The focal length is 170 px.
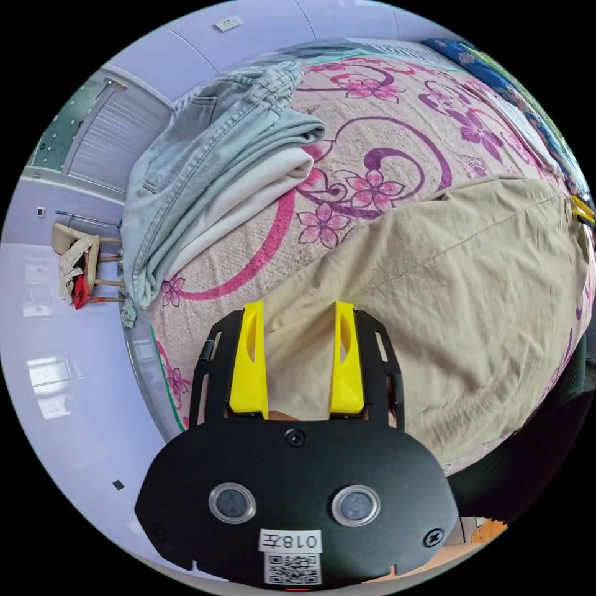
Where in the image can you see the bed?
[397,124]

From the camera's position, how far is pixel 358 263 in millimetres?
284

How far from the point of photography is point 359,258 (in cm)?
28.6

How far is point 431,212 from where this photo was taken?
25.7 cm

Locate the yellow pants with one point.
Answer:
[459,298]
